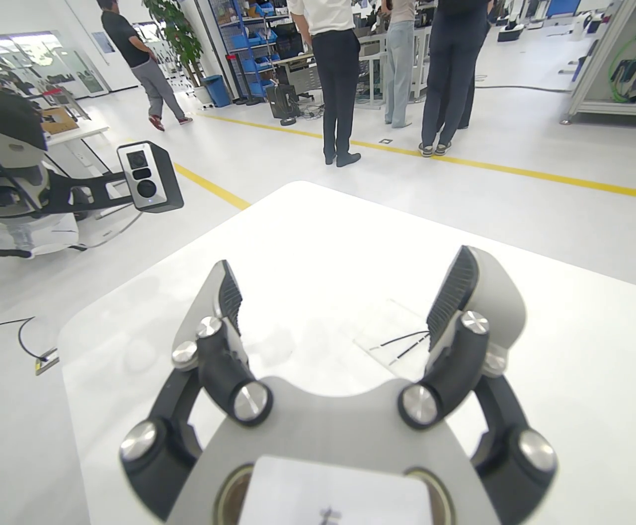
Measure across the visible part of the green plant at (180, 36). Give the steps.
Actual size ≈ 51.5 cm
Opposite edges: (169, 44), (193, 29)
Size in the image = √((193 - 169)² + (44 - 29)²) = 28 px
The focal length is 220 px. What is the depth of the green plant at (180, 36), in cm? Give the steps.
Depth = focal length · actual size / size in the image = 220 · 51.5 / 28 = 404.6 cm
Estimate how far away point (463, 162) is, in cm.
195.9
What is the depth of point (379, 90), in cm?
349.9
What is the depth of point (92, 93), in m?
4.811
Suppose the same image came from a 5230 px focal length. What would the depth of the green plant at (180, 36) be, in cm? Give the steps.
Depth = focal length · actual size / size in the image = 5230 · 51.5 / 28 = 9619.5 cm
